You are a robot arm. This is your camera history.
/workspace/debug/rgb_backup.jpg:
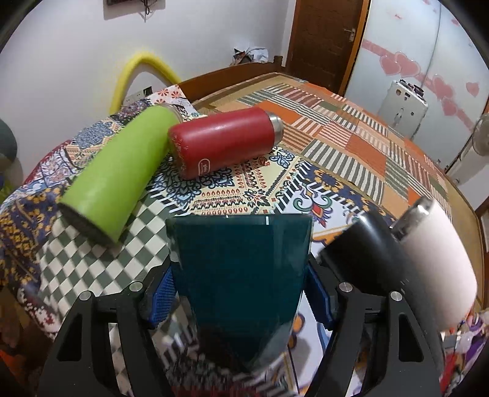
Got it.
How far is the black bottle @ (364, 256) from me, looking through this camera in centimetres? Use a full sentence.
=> The black bottle @ (364, 256) is at a depth of 9.9 cm.
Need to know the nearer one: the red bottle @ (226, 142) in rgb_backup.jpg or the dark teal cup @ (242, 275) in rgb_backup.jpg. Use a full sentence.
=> From the camera's viewpoint, the closer of the red bottle @ (226, 142) in rgb_backup.jpg and the dark teal cup @ (242, 275) in rgb_backup.jpg is the dark teal cup.
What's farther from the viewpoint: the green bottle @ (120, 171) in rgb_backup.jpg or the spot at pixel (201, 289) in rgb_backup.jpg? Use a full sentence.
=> Checking the green bottle @ (120, 171) in rgb_backup.jpg against the spot at pixel (201, 289) in rgb_backup.jpg, the farther from the camera turns out to be the green bottle @ (120, 171) in rgb_backup.jpg.
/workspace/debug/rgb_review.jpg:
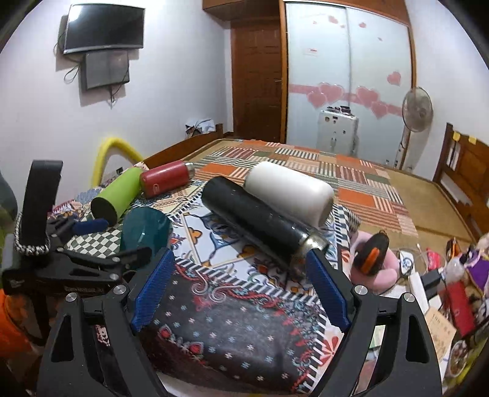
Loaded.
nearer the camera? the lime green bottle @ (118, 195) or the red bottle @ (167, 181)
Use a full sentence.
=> For the lime green bottle @ (118, 195) versus the red bottle @ (167, 181), closer to the camera is the lime green bottle.
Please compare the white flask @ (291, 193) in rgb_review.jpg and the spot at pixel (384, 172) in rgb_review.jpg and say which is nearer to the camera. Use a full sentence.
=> Of the white flask @ (291, 193) in rgb_review.jpg and the spot at pixel (384, 172) in rgb_review.jpg, nearest the camera position is the white flask @ (291, 193) in rgb_review.jpg.
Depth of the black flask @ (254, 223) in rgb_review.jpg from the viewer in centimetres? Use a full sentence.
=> The black flask @ (254, 223) in rgb_review.jpg appears at a camera distance of 23.2 cm.
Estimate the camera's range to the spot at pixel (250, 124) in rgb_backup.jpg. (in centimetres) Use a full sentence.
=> From the look of it, the spot at pixel (250, 124) in rgb_backup.jpg is 18.4 cm from the camera.
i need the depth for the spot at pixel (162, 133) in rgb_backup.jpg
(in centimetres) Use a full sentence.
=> From the look of it, the spot at pixel (162, 133) in rgb_backup.jpg is 18.5 cm from the camera.
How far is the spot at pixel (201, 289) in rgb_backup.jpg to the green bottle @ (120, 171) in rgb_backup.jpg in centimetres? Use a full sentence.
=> The distance of the spot at pixel (201, 289) in rgb_backup.jpg from the green bottle @ (120, 171) in rgb_backup.jpg is about 11.7 cm.
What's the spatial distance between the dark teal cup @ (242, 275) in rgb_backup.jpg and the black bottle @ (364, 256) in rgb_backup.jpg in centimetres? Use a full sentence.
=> A straight line from the dark teal cup @ (242, 275) in rgb_backup.jpg to the black bottle @ (364, 256) in rgb_backup.jpg would be 8.2 cm long.
